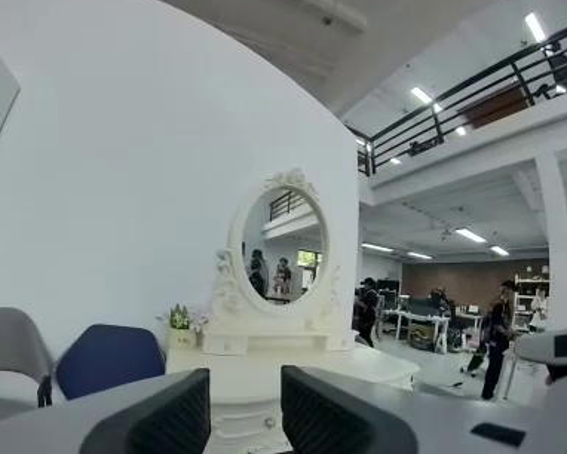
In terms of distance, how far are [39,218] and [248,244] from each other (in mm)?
930

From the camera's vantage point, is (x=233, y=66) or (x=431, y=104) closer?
(x=233, y=66)

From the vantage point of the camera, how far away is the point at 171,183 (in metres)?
0.89

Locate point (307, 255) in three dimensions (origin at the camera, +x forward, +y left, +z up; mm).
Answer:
(1157, -128, -147)

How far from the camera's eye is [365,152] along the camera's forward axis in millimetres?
4116

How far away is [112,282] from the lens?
0.71 metres

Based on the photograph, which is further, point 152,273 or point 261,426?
point 152,273

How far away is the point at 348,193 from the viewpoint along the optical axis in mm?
1354

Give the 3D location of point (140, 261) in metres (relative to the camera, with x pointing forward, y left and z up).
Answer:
(0.782, 0.575, -0.129)

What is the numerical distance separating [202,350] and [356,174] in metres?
1.31

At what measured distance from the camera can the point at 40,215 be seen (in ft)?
2.00

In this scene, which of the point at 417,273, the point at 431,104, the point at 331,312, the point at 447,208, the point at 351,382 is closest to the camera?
the point at 351,382

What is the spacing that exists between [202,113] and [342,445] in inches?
47.95

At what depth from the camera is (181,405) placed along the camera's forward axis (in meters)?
0.07

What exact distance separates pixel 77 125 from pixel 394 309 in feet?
24.23

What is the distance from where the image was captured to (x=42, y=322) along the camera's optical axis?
53.8cm

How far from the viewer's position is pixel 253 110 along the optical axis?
3.757ft

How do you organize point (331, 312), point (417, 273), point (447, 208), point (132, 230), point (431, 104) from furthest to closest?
point (417, 273)
point (447, 208)
point (431, 104)
point (331, 312)
point (132, 230)

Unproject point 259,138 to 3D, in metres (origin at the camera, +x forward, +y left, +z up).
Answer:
(1.128, 0.116, 0.453)

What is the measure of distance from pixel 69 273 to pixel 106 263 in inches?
6.62

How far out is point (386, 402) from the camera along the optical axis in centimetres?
6.5

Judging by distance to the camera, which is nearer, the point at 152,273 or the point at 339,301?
the point at 152,273

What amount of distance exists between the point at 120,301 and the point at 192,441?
91.0 centimetres
